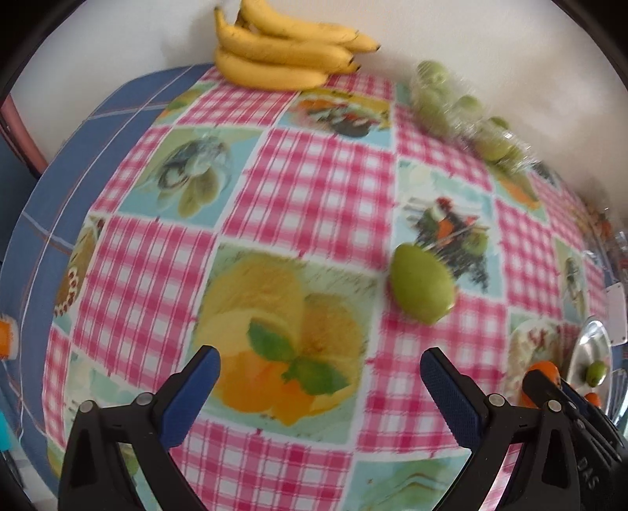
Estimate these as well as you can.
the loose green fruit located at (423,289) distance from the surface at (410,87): 27 centimetres
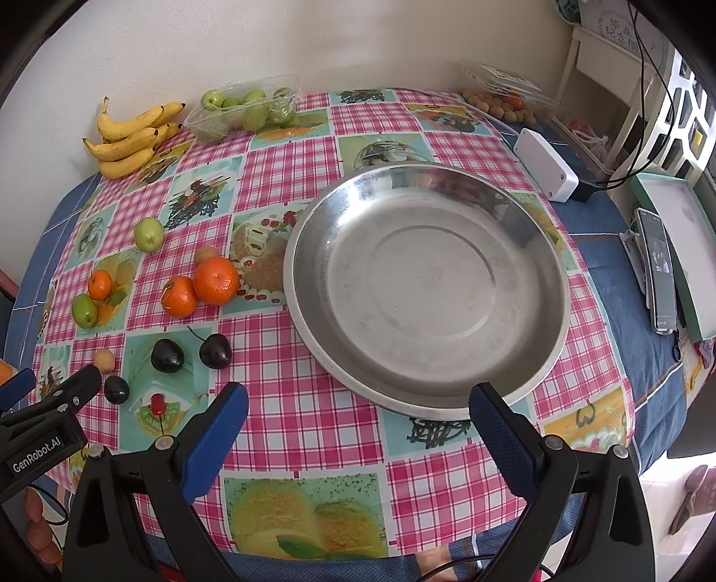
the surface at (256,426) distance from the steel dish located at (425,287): 17 centimetres
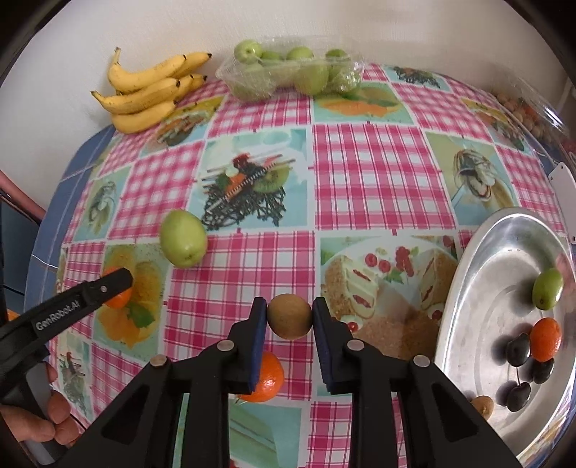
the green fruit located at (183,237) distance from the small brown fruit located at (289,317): 9 centimetres
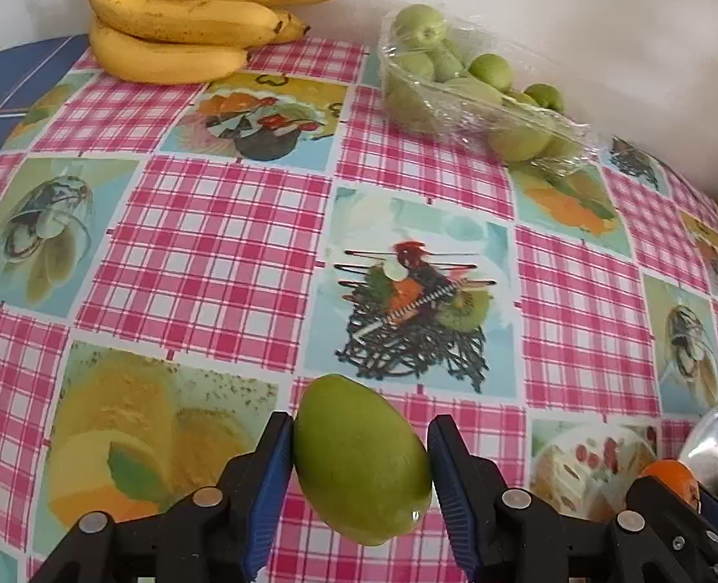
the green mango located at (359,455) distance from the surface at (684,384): 29 centimetres
